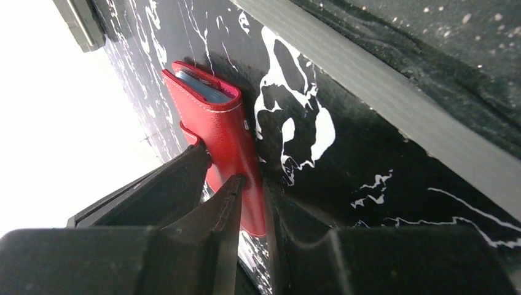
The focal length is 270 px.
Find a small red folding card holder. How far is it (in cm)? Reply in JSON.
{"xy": [214, 123], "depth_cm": 12.5}
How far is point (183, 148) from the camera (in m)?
0.342
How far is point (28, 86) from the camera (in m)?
0.564
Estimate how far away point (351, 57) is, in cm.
7.6
